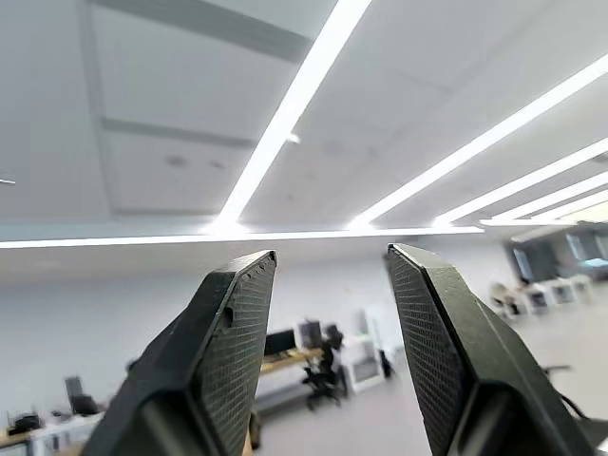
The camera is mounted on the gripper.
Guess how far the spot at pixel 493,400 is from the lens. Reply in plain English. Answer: Relative to the camera, the spot at pixel 493,400 sits at a depth of 2.0 inches.
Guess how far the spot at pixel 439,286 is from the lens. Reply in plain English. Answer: Relative to the camera, the spot at pixel 439,286 sits at a depth of 2.6 inches.
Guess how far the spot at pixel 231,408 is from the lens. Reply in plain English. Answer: Relative to the camera, the spot at pixel 231,408 sits at a depth of 2.6 inches.
